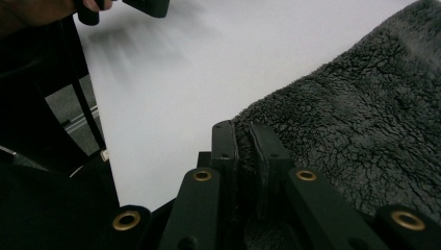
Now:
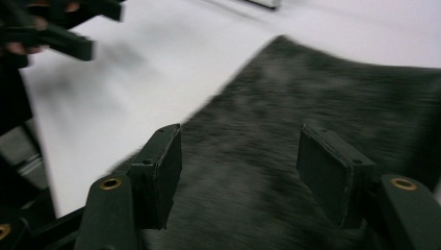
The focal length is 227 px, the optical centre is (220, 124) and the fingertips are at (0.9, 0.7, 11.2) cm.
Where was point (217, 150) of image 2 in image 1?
[350, 141]
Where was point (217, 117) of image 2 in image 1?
[339, 92]
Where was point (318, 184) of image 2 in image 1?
out of view
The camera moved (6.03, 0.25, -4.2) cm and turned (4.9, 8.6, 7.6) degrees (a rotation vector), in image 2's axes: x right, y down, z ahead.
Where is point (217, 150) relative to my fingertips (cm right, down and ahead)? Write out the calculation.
In image 1: (350, 141)
Lens distortion: small
Corrected for the turn = (350, 141) rotated by (-4.9, -8.6, -7.6) degrees = (311, 145)
Shift in x = 311 - 217 = 94 px
Pixels from centre = 311 - 220 = 91 px
Depth = (focal length × move right - pixels from centre × move ahead) / shift = (227 × 6.03 - 91 × (-4.2)) / 94 = (1368.81 - (-382.2)) / 94 = 1751.01 / 94 = 18.6 cm
Right of the camera = (x - centre x) × depth / focal length = (217 - 220) × 18.6 / 227 = -0.2 cm
Down from the camera = (y - centre y) × depth / focal length = (150 - 124) × 18.6 / 227 = 2.1 cm
From the fingertips = (right, down, depth) - fingertips = (-0.2, 2.1, 18.6) - (0.9, 0.7, 11.2) = (-1.1, 1.4, 7.4) cm
Between the fingers? no
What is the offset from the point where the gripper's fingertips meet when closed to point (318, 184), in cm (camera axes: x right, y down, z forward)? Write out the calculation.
In image 1: out of view, so can't triangulate
Estimated depth ≈ 8.6 cm
Right of the camera = (x - centre x) × depth / focal length = (318 - 220) × 8.6 / 227 = 3.7 cm
Down from the camera = (y - centre y) × depth / focal length = (184 - 124) × 8.6 / 227 = 2.3 cm
From the fingertips = (right, down, depth) - fingertips = (3.7, 2.3, 8.6) - (0.9, 0.7, 11.2) = (2.8, 1.6, -2.6) cm
Between the fingers? maybe
